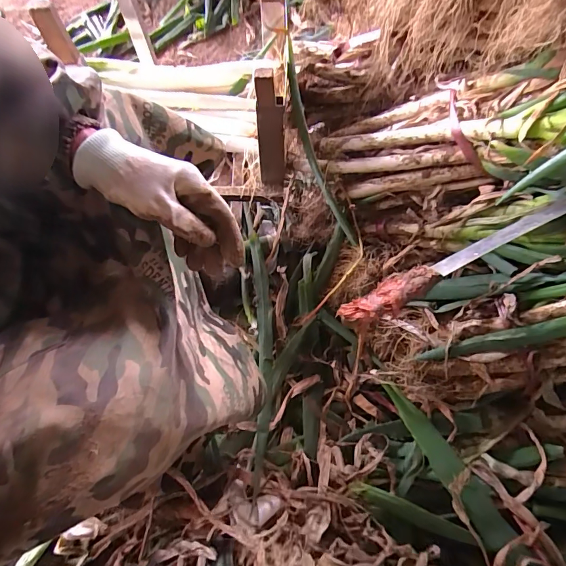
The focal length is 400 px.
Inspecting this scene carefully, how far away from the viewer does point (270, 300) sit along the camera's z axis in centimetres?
74.8

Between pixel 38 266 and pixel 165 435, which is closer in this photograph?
pixel 165 435

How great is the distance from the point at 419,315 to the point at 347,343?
0.507ft

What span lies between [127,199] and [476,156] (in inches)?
17.60

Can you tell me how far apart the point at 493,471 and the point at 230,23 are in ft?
3.95

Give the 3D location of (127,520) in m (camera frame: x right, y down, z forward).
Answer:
(-0.228, 0.348, 0.607)

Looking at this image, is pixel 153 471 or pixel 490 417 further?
pixel 490 417

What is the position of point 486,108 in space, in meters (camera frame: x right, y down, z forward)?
(0.264, -0.227, 0.509)

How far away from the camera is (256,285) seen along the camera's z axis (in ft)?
2.48

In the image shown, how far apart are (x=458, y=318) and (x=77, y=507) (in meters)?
0.52

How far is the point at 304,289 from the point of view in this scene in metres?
0.74

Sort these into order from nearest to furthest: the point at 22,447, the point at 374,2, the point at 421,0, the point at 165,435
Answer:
1. the point at 22,447
2. the point at 165,435
3. the point at 421,0
4. the point at 374,2

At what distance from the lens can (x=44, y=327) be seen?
1.185 feet

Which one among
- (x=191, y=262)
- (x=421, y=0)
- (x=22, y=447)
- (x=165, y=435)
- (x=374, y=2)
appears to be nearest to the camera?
(x=22, y=447)

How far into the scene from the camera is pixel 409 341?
0.62 metres

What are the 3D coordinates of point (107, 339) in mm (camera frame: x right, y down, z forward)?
(-150, 47, 348)

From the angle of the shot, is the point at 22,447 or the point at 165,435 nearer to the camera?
the point at 22,447

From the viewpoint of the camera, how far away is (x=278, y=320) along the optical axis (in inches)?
28.49

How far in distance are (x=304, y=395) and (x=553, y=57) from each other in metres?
0.57

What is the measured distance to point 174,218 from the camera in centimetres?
33.9

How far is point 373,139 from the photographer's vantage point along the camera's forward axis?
59.0 cm

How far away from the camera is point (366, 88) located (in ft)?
2.28

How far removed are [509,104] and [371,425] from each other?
1.606 ft
